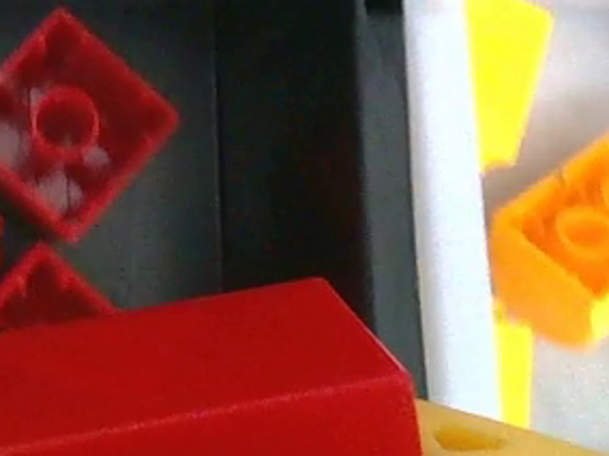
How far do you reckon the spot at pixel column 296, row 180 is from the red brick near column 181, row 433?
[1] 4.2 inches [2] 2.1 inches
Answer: 1
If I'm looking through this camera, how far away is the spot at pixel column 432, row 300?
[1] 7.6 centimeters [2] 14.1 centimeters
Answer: 2
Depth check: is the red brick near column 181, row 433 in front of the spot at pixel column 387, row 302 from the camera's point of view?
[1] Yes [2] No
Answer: 1
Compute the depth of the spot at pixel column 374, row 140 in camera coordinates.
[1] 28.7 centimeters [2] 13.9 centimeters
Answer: 2
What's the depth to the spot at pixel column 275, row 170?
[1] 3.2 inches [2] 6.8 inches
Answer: 2
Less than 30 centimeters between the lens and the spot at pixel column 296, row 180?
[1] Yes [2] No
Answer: 1
